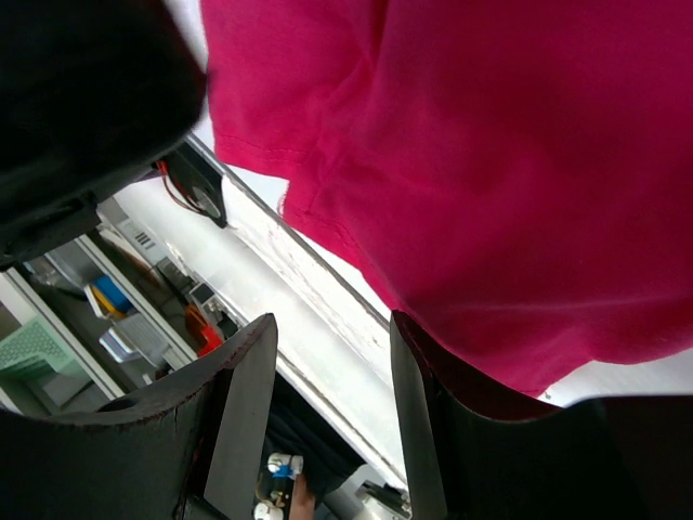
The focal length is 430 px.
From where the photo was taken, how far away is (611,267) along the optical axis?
0.298 feet

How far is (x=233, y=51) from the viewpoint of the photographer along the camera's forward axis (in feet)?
0.460

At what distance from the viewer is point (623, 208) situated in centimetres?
8.4

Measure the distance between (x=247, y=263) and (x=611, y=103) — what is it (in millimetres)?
379

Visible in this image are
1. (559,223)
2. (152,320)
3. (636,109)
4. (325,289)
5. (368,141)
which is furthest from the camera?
(152,320)

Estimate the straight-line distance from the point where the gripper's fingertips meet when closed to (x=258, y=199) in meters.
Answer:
0.150

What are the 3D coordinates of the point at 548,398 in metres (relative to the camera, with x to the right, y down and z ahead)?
(0.083, 0.056, 0.177)

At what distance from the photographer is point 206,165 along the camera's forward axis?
0.959 feet

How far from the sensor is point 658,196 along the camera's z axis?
79 mm

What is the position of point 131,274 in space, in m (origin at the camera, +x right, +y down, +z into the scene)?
(-1.021, 0.053, 2.002)

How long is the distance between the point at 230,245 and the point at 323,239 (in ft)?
0.875

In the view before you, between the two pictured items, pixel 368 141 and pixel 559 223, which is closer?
pixel 559 223

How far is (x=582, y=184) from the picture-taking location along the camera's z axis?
0.088 metres

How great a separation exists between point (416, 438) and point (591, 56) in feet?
0.271

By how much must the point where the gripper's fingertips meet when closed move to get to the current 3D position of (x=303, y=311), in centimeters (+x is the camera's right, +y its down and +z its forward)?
(-3.6, 2.5, 24.3)

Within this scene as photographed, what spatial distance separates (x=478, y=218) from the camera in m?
0.111

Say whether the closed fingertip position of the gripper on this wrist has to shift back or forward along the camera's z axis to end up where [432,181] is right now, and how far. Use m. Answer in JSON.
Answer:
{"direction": "back", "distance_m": 0.036}

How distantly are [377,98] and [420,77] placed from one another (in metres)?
0.016

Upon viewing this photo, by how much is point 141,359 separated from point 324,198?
1.973 metres

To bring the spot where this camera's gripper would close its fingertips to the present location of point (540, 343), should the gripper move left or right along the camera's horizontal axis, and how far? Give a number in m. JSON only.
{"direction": "right", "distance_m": 0.062}

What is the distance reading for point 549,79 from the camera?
0.253ft

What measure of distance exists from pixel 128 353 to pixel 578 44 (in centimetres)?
199.7

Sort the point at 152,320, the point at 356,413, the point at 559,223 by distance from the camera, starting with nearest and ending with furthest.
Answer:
the point at 559,223 < the point at 356,413 < the point at 152,320

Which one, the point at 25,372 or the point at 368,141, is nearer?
the point at 368,141

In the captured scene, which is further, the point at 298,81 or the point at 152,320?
the point at 152,320

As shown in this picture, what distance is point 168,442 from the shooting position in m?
0.061

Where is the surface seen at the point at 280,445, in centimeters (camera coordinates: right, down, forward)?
(-16.4, 44.2, 103.3)
